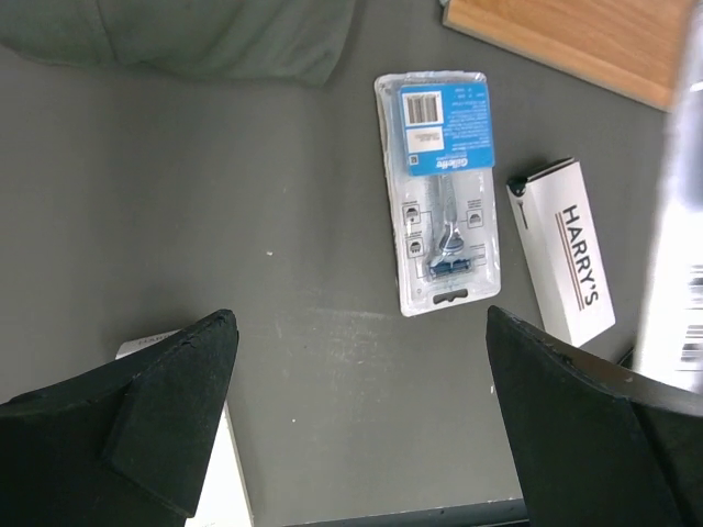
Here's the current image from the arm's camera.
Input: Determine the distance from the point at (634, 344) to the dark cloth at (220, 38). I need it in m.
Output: 0.500 m
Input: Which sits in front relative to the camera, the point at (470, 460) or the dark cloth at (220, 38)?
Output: the dark cloth at (220, 38)
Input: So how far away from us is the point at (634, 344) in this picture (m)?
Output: 0.473 m
